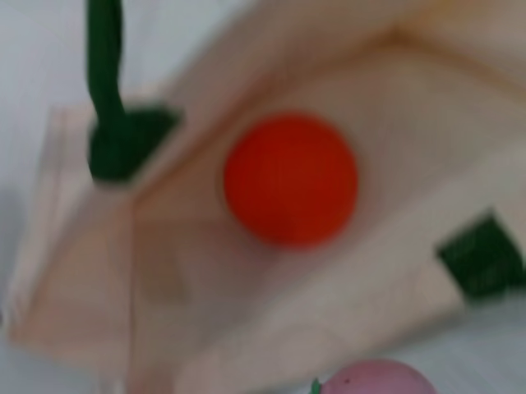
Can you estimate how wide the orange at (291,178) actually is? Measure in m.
approximately 0.105 meters
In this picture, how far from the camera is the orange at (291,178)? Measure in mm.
approximately 370 millimeters
